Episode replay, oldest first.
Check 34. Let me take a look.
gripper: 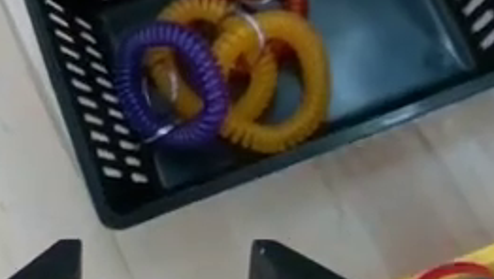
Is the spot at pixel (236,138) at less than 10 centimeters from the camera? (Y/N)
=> N
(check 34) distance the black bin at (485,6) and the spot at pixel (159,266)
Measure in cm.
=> 14.9 centimeters
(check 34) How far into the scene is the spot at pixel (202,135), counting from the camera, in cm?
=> 21.9 centimeters
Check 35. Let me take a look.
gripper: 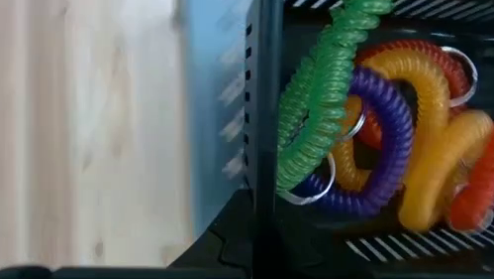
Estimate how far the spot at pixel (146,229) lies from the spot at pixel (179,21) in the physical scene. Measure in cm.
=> 19.4 centimeters
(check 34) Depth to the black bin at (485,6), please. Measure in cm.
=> 23.5 centimeters
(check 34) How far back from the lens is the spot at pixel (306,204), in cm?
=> 24.4 centimeters
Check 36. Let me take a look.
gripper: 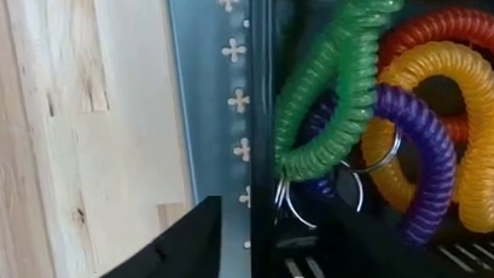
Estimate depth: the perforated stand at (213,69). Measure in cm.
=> 12.7 centimeters
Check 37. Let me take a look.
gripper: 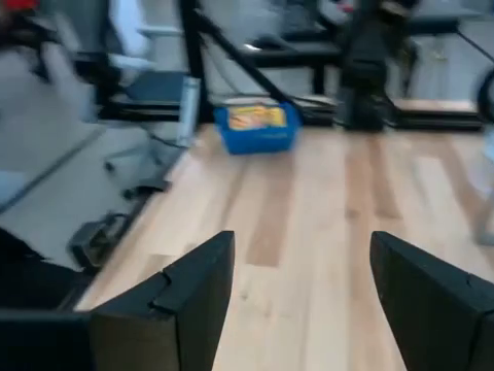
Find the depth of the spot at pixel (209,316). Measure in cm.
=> 7.9 centimeters
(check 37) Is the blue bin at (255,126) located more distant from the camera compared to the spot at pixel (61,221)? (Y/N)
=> N
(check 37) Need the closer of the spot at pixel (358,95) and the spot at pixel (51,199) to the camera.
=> the spot at pixel (358,95)
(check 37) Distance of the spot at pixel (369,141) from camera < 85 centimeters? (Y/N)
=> Y
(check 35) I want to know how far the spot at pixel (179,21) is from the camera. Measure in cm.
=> 30.1 centimeters
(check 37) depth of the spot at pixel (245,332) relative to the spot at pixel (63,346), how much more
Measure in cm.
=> 32.8 centimeters
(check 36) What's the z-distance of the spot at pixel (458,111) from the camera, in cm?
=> 13.5 centimeters
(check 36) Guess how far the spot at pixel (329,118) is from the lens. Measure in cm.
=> 11.3 centimeters
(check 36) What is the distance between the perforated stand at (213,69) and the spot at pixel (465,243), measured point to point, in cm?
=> 10.6 centimeters
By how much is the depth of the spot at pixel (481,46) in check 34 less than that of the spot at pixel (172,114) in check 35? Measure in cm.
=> 5.0 centimeters
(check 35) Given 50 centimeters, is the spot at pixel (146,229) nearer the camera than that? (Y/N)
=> Y
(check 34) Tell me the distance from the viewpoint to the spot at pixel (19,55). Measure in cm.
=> 26.2 centimeters
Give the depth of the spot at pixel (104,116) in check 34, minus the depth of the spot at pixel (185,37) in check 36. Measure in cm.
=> 9.9 centimeters
